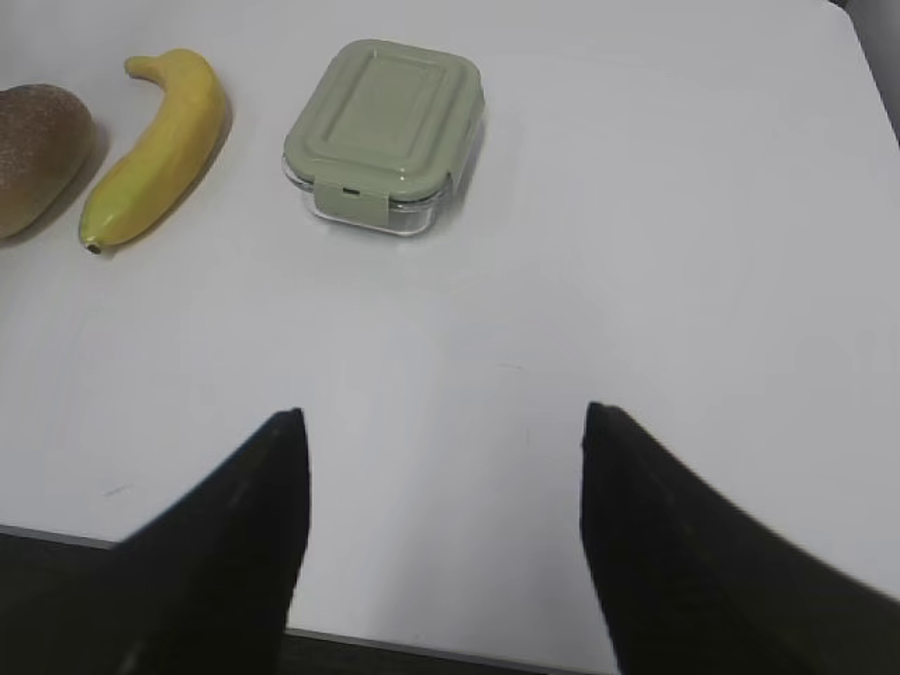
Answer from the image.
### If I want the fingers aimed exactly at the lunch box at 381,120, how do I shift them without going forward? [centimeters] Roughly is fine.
left 3 cm / up 0 cm

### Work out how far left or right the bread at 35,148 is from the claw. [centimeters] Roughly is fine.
left 24 cm

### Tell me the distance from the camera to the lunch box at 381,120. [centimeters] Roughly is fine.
approx. 43 cm

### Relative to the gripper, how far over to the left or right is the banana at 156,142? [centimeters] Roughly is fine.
left 18 cm

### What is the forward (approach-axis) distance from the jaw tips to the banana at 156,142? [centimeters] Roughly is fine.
approx. 35 cm

